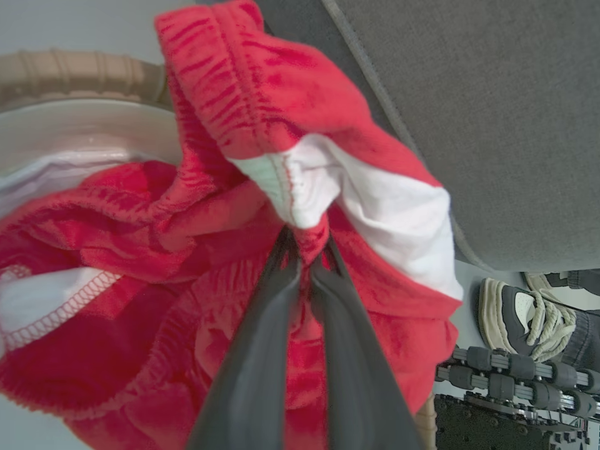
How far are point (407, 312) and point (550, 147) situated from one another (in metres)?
0.17

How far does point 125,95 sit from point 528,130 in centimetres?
22.3

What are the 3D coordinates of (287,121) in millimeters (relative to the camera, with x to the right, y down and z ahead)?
(-3, -26, 76)

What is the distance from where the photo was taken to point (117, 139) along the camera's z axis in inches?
4.18

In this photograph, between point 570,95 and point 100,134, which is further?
point 570,95

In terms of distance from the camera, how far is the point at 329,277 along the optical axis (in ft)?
0.27

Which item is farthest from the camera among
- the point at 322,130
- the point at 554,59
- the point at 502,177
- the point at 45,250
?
the point at 502,177

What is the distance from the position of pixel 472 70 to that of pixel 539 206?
11.5 cm

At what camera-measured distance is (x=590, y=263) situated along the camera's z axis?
0.25 m

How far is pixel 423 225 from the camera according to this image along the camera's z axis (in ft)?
0.31

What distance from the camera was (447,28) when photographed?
6.81 inches

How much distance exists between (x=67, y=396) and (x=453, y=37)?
263 mm

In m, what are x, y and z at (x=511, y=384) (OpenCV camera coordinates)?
(0.187, 0.141, 0.268)

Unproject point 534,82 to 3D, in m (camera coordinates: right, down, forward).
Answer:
(0.136, -0.082, 0.171)

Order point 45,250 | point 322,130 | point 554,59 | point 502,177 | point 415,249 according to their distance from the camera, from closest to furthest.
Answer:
point 322,130, point 415,249, point 45,250, point 554,59, point 502,177

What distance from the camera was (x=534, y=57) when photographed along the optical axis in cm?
16.2

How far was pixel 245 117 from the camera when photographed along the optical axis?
0.252 ft

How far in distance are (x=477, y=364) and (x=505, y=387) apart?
0.090 feet

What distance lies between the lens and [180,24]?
0.07m

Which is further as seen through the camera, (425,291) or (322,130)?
(425,291)

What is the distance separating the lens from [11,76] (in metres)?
0.06

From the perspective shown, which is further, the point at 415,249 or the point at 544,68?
the point at 544,68

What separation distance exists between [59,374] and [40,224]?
6.2 cm
